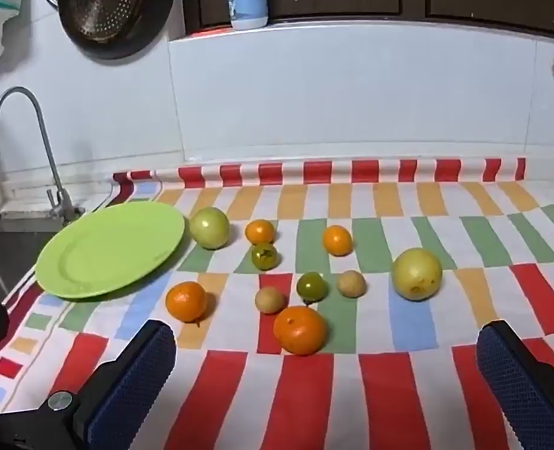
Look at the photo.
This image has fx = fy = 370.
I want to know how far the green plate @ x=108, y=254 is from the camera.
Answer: The green plate @ x=108, y=254 sits about 0.452 metres away.
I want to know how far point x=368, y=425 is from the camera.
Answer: Point x=368, y=425 sits about 0.228 metres away.
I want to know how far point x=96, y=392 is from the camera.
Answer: Point x=96, y=392 sits about 0.072 metres away.
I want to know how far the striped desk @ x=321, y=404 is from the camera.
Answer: The striped desk @ x=321, y=404 sits about 0.249 metres away.
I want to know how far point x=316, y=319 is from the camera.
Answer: Point x=316, y=319 sits about 0.287 metres away.
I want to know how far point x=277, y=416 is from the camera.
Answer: Point x=277, y=416 sits about 0.244 metres away.
